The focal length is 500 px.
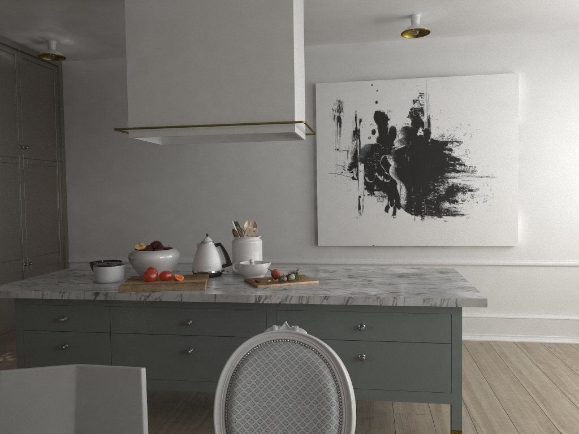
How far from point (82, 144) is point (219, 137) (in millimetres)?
2023

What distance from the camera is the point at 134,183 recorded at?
4380 mm

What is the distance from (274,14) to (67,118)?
2.71 metres

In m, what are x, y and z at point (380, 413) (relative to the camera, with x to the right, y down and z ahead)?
(0.48, 1.04, 2.65)

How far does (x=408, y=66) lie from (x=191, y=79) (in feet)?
6.69

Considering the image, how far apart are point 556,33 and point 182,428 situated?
3.75 meters

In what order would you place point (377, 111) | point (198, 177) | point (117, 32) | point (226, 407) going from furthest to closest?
point (198, 177) > point (377, 111) > point (117, 32) > point (226, 407)

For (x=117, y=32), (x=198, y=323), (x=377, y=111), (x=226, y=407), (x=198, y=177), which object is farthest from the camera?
(x=198, y=177)

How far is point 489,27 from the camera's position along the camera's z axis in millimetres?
3702

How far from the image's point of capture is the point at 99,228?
14.6ft

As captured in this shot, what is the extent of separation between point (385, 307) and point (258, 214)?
2140mm

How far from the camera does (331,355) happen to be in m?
1.25

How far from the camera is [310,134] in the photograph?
2978 millimetres

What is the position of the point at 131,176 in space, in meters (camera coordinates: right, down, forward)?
(-1.38, -0.36, 4.38)

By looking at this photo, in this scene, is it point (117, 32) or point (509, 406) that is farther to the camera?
point (117, 32)

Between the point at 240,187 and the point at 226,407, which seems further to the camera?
the point at 240,187

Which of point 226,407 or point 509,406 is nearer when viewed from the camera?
point 226,407

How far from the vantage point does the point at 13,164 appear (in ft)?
12.7

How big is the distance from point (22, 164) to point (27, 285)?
1754 millimetres

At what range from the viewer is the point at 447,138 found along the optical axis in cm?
390

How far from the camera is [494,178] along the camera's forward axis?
3.86m

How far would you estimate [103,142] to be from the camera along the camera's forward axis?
4.41 metres

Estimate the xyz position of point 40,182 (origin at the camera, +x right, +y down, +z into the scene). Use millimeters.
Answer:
(-2074, -286, 4185)
